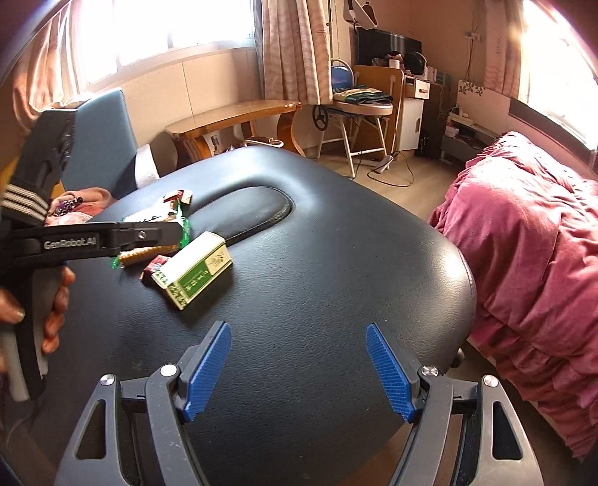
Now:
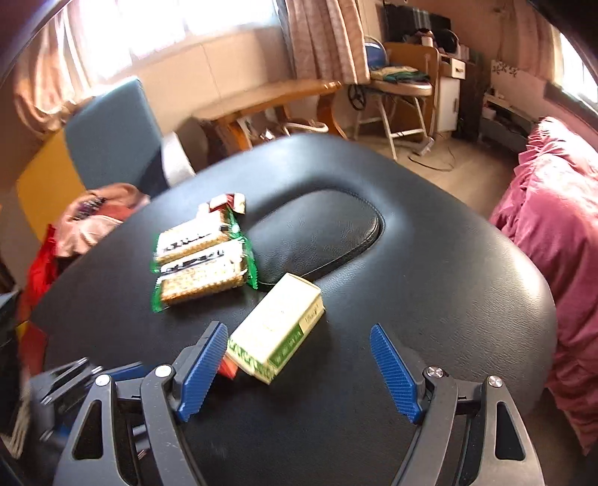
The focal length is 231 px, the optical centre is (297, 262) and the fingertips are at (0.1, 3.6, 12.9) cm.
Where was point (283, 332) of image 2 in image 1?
[192, 265]
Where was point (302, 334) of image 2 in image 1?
[209, 274]
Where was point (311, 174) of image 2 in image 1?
[248, 175]
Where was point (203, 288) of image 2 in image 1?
[147, 251]
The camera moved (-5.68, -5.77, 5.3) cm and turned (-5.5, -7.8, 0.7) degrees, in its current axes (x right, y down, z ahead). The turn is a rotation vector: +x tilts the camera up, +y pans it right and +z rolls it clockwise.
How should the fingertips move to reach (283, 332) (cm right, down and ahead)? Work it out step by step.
Match in image 1: (192, 265)
Lens distortion: small
With the camera's turn undone = (192, 265) rotated by (5.5, 7.8, -0.7) degrees = (228, 244)
Shift in y = 244 - 332 = -88 px
Pixels from centre = 244 - 262 = -18 px
Depth = (focal length * move down - pixels from centre * move ahead) / shift = (231 * (-5.77) - (-18) * 5.3) / (-88) = (-1332.87 - (-95.4)) / (-88) = -1237.47 / (-88) = 14.1 cm
Right of the camera ~ -0.9 cm
Down from the camera ~ 4.4 cm
Offset = (right, down, depth) - fingertips = (-0.9, 4.4, 14.1) - (0.1, 3.6, 12.9) = (-1.0, 0.8, 1.2) cm
Would the fingertips close on that exact spot? maybe
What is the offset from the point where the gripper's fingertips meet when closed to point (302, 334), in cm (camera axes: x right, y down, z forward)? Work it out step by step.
Match in image 1: (209, 274)
Lens distortion: small
With the camera's turn undone = (209, 274) rotated by (5.5, 7.8, -0.7) degrees = (244, 253)
Shift in y = 253 - 334 = -81 px
Pixels from centre = 253 - 262 = -9 px
Depth = (focal length * move down - pixels from centre * move ahead) / shift = (231 * (-5.77) - (-9) * 5.3) / (-81) = (-1332.87 - (-47.7)) / (-81) = -1285.17 / (-81) = 15.9 cm
Right of the camera ~ 0.3 cm
Down from the camera ~ 5.1 cm
Offset = (right, down, depth) - fingertips = (0.3, 5.1, 15.9) - (0.1, 3.6, 12.9) = (0.2, 1.5, 3.0) cm
Would the fingertips close on that exact spot? no
